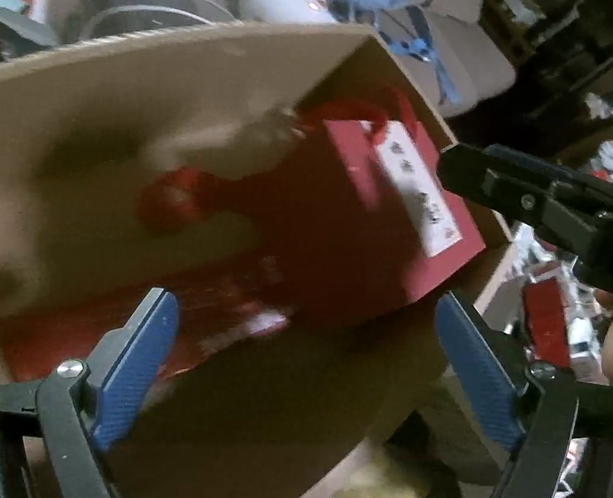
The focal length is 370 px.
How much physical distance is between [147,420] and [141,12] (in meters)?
0.419

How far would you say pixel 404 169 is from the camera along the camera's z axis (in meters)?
0.225

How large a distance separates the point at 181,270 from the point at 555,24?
12.079 ft

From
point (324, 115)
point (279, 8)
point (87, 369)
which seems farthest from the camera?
point (279, 8)

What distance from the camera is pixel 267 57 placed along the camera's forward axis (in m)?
0.240

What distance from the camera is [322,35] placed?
0.250 m

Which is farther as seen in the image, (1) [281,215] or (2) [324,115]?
(2) [324,115]

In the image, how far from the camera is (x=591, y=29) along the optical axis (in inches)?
88.88

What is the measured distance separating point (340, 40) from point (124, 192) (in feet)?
0.697

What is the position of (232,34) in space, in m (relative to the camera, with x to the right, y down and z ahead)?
(-0.046, -0.130, 0.195)

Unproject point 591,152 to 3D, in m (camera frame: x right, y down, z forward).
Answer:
(1.364, -0.404, 1.328)

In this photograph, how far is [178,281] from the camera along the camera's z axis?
23.7 centimetres

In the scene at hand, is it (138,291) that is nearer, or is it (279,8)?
(138,291)

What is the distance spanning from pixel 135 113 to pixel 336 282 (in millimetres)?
172

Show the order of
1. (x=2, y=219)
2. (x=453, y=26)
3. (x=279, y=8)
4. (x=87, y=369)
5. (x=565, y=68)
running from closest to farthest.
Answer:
1. (x=87, y=369)
2. (x=2, y=219)
3. (x=279, y=8)
4. (x=453, y=26)
5. (x=565, y=68)

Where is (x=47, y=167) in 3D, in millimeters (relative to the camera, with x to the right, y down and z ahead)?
(-175, -48, 199)

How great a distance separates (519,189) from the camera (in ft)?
0.331

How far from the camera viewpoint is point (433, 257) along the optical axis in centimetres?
20.7

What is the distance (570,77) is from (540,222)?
4.029 meters

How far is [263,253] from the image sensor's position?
0.276 meters

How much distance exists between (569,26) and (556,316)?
353.5 cm

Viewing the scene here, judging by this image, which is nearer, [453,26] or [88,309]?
[88,309]

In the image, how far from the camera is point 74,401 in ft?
0.203
